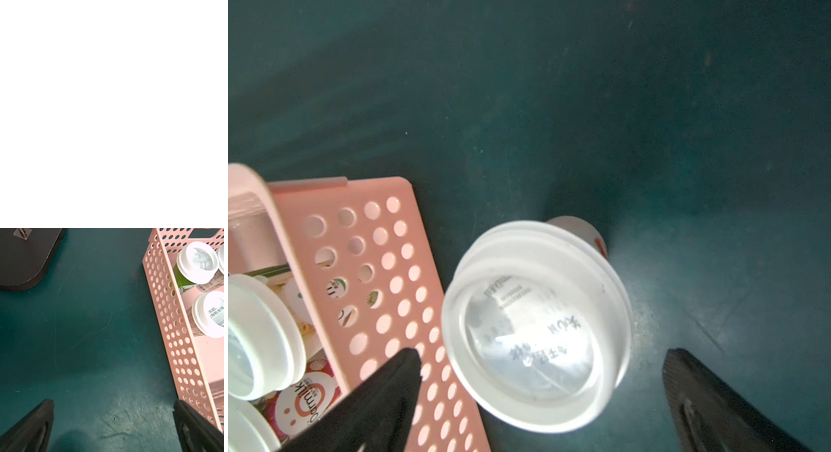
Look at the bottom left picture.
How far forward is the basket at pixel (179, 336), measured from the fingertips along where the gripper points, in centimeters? ~11.5 cm
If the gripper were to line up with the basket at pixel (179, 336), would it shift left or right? right
